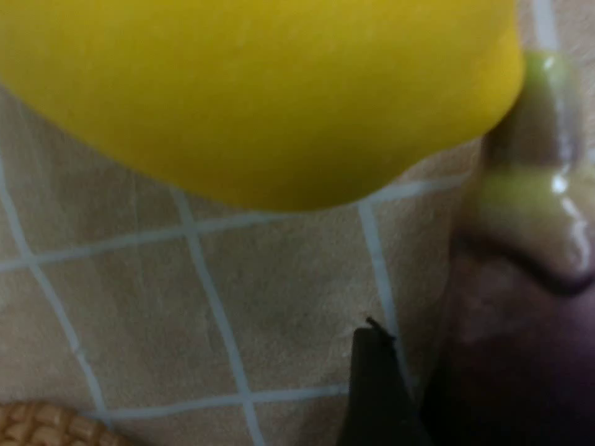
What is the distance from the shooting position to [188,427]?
146 millimetres

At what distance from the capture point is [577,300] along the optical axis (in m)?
0.095

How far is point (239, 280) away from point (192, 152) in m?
0.060

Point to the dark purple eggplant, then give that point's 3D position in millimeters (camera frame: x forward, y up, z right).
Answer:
[533, 310], at (98, -15, 40)

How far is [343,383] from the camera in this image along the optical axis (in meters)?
0.135

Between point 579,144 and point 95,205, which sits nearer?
point 579,144

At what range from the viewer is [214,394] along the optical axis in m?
0.142

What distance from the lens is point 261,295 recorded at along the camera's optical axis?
0.433 ft

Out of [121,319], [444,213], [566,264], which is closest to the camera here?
[566,264]

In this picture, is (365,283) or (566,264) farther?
(365,283)

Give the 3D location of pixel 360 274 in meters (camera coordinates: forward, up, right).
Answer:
(0.127, -0.012, 0.014)

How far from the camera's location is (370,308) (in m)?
0.129

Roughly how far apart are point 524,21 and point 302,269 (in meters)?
0.067

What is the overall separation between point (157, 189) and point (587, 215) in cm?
8.7

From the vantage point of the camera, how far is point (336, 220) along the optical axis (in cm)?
12.4

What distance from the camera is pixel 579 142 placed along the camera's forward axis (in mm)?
94

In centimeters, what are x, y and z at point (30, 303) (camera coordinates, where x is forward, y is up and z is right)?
(14.3, -2.1, -6.9)
